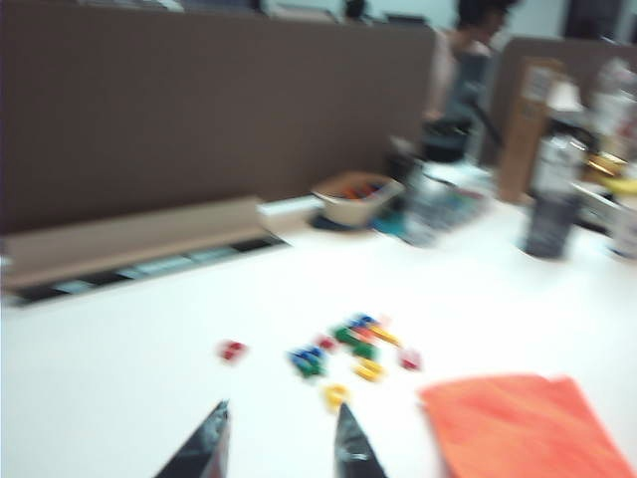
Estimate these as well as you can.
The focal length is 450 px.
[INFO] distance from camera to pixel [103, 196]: 65.5 centimetres
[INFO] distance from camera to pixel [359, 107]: 85.7 centimetres
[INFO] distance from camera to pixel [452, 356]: 48.6 centimetres
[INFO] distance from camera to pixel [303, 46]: 74.0 centimetres
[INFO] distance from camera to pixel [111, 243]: 65.2 centimetres
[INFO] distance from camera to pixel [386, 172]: 91.6 centimetres
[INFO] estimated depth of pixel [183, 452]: 7.9 centimetres
